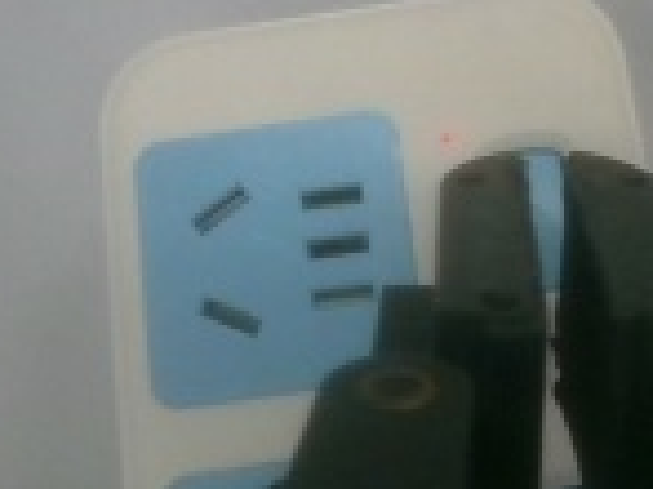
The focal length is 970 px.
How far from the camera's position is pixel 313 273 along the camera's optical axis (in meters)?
0.125

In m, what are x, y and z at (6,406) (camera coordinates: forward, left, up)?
(0.160, 0.049, -0.025)

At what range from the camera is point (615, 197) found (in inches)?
3.50

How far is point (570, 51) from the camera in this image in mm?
126

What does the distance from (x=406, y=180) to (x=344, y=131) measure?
0.41 inches

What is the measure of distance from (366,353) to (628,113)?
4.7 cm

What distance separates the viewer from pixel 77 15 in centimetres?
16.7

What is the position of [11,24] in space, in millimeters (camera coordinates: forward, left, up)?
(169, 52, 37)

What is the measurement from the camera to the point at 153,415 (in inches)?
4.96

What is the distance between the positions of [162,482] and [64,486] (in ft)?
0.126

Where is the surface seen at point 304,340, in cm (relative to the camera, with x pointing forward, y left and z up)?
(12.4, 0.2, -1.2)

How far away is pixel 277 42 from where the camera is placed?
13.1 cm

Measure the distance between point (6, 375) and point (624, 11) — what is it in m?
0.115

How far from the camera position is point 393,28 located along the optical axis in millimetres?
129

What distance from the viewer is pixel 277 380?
12.4cm

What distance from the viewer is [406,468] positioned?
0.204ft

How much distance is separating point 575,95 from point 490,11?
16 millimetres
